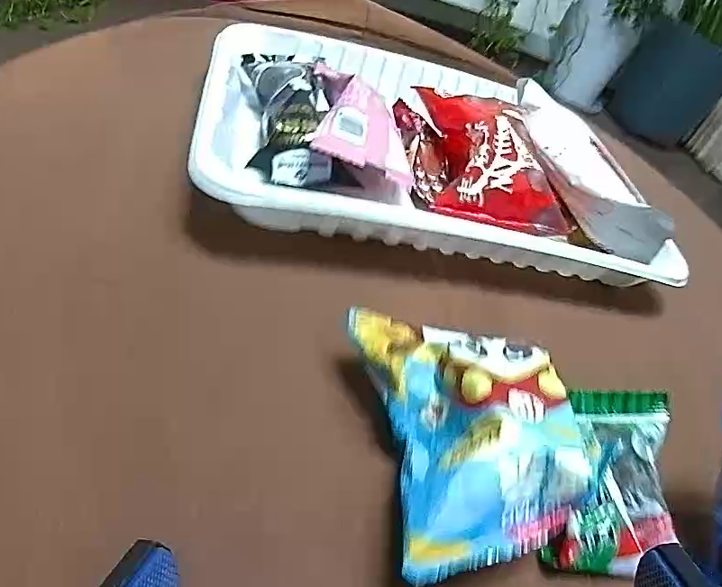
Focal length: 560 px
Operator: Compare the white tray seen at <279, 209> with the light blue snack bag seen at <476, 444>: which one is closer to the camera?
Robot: The light blue snack bag
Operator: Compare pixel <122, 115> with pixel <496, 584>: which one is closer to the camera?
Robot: Pixel <496, 584>
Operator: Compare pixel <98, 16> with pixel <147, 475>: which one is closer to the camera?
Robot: Pixel <147, 475>
